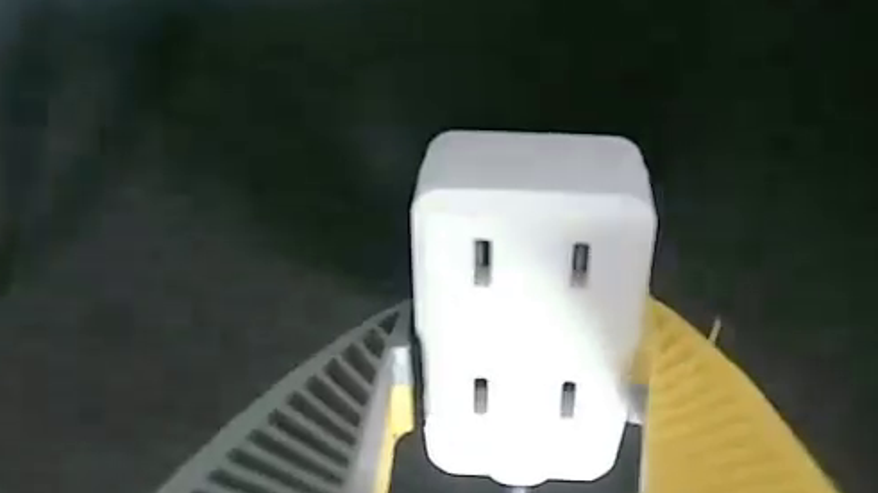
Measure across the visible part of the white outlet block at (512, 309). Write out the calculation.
Physical size ≈ 3.1 cm
Endpoints: (415, 309), (642, 309)
Size in the image = 642 − 415 = 227 px
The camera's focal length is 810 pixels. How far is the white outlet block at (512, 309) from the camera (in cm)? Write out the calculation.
Distance from the camera = focal length × physical size ÷ size in the image = 810 × 3.1 ÷ 227 = 11.1 cm
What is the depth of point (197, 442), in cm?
14.3
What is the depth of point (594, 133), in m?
0.119
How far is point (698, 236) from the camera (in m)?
0.130
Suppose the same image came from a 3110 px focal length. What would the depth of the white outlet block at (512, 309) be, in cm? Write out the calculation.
Distance from the camera = focal length × physical size ÷ size in the image = 3110 × 3.1 ÷ 227 = 42.5 cm
